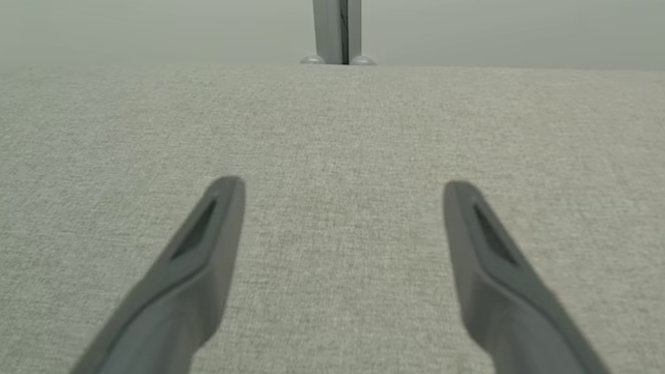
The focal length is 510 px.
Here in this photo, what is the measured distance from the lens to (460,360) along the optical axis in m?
0.183

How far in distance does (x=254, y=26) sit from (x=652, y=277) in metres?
0.592

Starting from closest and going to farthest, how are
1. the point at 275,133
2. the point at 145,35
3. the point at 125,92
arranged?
1. the point at 275,133
2. the point at 125,92
3. the point at 145,35

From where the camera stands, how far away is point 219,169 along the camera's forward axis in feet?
0.918

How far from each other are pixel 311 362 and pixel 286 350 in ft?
0.035

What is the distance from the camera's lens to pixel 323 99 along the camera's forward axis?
13.58 inches

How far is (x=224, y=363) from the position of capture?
0.615 ft

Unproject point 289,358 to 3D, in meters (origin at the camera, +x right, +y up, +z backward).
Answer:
(-0.015, -0.062, -0.187)

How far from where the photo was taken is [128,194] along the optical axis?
0.874 ft

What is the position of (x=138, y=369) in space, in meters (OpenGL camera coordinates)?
(-0.025, -0.024, -0.068)

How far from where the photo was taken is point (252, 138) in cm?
30.4

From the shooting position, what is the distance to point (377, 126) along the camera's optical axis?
1.021ft

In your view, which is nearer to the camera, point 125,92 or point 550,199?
point 550,199

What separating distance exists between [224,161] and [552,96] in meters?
0.224

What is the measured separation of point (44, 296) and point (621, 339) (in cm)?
23.0

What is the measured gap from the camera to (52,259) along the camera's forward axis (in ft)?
0.765

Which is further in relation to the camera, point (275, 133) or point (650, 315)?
point (275, 133)

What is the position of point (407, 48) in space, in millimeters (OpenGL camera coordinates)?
(102, 189, -677)

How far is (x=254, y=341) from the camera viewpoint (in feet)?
0.634

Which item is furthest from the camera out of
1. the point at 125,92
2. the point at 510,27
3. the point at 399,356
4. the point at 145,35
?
the point at 145,35

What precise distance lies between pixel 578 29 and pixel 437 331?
0.566 meters

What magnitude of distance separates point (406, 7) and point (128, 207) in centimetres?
49.6

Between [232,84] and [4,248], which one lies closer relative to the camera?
[4,248]
